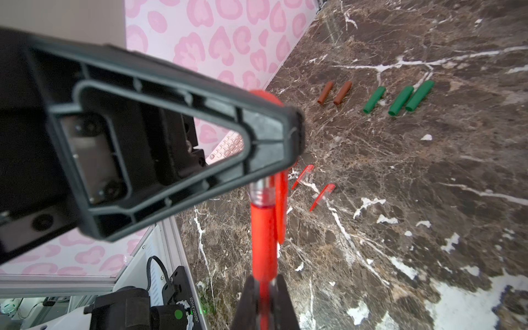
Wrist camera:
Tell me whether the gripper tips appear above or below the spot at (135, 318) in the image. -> above
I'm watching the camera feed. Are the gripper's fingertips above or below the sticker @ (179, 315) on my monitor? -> above
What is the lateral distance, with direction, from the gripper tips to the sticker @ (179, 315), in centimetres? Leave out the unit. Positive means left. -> +14
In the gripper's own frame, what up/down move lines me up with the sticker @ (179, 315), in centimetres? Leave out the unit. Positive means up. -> -27
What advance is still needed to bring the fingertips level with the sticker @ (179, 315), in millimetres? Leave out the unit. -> 115
